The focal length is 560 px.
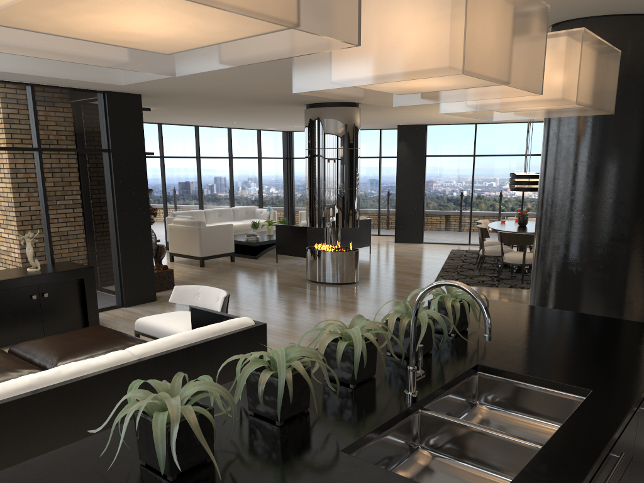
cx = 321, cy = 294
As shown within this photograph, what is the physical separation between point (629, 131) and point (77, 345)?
13.8ft

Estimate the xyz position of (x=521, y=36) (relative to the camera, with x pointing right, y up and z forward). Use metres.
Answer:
(0.55, 0.71, 1.53)

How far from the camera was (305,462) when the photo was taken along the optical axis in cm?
147

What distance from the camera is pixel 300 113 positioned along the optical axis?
9871 millimetres

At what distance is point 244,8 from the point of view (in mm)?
782

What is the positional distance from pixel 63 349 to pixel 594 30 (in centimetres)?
429

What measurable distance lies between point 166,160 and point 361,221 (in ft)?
15.0

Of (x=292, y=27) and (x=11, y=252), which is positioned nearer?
(x=292, y=27)

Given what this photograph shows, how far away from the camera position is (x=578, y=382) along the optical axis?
6.57 feet

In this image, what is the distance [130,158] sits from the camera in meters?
7.15

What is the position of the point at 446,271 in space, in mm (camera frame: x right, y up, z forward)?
(2187, 409, 9726)

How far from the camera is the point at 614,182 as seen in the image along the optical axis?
366cm

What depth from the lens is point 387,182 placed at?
14.5 meters

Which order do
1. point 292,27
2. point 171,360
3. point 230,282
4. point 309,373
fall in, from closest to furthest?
point 292,27, point 309,373, point 171,360, point 230,282

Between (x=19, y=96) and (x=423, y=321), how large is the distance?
5.90 meters

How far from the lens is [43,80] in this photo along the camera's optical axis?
19.5 ft

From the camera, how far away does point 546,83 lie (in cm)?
203

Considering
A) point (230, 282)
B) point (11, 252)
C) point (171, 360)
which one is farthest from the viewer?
point (230, 282)

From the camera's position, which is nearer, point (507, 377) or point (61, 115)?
point (507, 377)

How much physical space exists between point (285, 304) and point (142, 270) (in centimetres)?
198

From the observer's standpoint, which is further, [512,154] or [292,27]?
[512,154]

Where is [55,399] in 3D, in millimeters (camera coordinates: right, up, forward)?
(-1354, -529, 2817)

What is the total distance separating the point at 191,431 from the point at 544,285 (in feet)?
10.6
